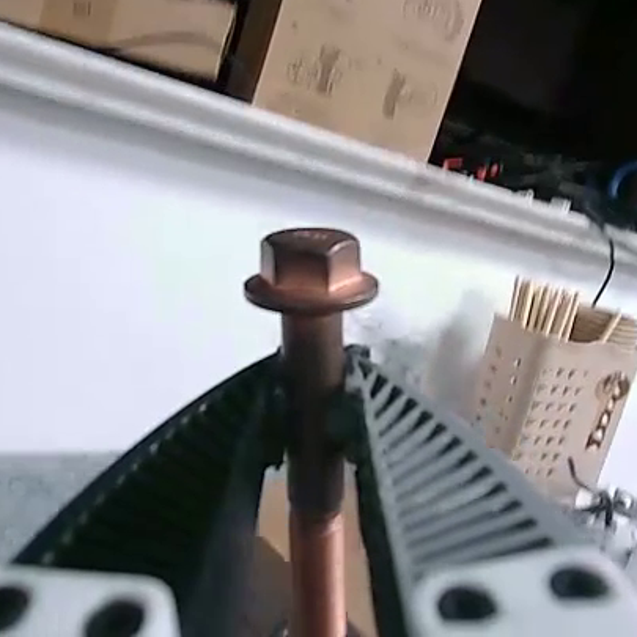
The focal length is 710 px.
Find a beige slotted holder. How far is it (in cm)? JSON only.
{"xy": [546, 405], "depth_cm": 63.2}
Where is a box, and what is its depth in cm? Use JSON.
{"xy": [364, 3], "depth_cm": 58.7}
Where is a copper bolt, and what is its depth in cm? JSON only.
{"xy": [312, 279], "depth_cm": 11.2}
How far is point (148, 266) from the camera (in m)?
0.499
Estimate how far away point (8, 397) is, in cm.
46.5
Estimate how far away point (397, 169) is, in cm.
58.4
